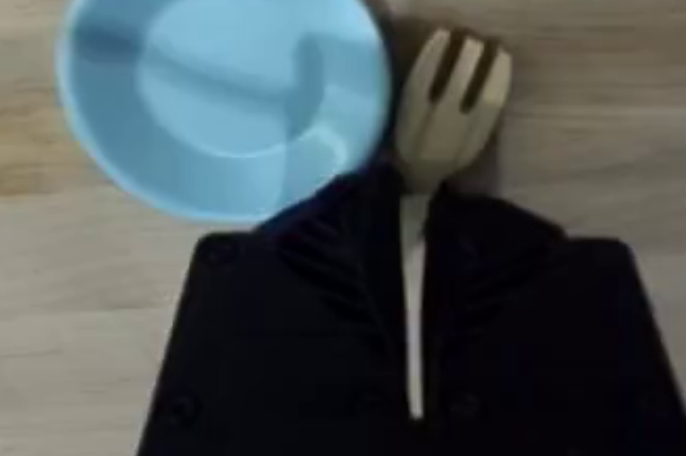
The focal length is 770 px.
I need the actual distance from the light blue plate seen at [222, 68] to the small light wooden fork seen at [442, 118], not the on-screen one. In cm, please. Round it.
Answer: 6 cm.
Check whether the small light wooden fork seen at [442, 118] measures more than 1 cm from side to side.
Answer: Yes.
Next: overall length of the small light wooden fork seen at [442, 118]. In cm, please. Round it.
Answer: 4 cm.
